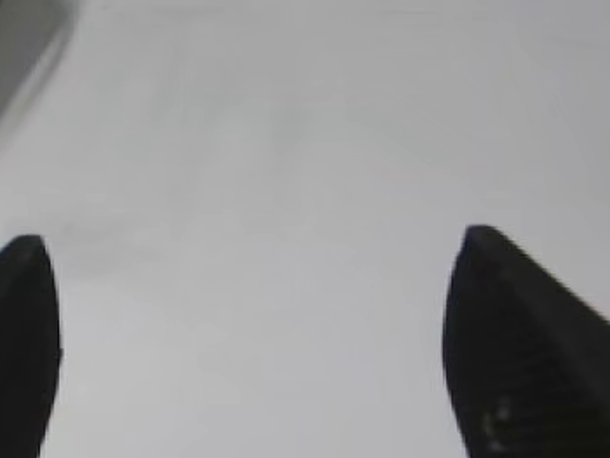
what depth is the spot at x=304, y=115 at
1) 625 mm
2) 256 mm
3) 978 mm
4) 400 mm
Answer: 4
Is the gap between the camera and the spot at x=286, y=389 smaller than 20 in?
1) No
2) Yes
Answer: 2
